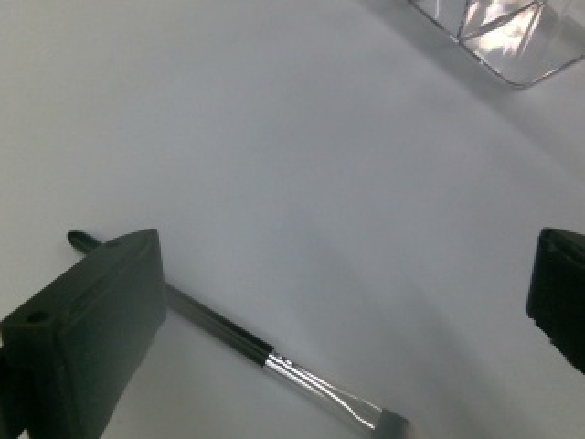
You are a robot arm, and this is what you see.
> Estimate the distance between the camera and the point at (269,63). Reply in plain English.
8.3 inches from the camera.
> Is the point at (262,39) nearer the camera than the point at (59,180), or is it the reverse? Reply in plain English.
The point at (59,180), I think.
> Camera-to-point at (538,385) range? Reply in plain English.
Roughly 4.8 inches from the viewpoint.
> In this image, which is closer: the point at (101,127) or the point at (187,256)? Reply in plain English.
I'd say the point at (187,256).
